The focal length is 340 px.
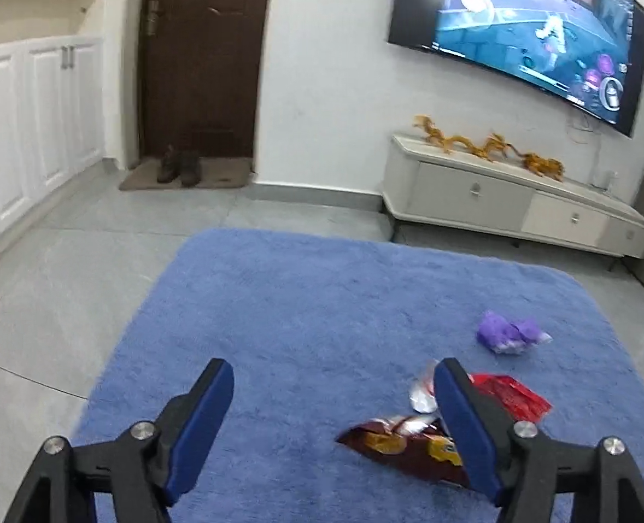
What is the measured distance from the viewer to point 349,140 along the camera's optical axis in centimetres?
144.7

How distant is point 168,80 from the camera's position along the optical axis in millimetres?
1751

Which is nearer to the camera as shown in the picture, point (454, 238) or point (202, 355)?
point (202, 355)

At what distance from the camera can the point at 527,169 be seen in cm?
136.7

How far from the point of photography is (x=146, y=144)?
1973 millimetres

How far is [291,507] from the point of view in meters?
0.164

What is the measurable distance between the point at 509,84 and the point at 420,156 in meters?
0.670

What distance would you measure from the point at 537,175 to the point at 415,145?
647 millimetres

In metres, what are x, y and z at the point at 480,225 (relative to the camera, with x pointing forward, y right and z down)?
(1.358, 0.697, -0.161)

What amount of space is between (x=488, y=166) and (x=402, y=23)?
69.2cm

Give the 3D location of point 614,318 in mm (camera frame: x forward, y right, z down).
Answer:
(1145, 1411, 264)

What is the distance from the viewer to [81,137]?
4.859 feet

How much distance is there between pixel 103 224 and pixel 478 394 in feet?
5.269

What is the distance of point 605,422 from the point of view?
0.695ft

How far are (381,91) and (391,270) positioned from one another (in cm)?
120.5

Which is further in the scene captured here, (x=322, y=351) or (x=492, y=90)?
(x=492, y=90)

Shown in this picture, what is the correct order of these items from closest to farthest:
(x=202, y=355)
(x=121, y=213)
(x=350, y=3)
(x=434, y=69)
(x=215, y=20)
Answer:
(x=202, y=355), (x=350, y=3), (x=434, y=69), (x=121, y=213), (x=215, y=20)

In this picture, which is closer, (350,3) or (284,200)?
(350,3)

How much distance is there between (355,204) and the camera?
1.625m

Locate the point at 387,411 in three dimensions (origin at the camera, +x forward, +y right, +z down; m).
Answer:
(0.231, 0.048, 0.112)

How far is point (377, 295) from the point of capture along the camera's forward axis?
341 mm

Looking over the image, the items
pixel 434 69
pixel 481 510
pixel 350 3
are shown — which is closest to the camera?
pixel 481 510

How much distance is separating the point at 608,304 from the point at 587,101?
1056 mm
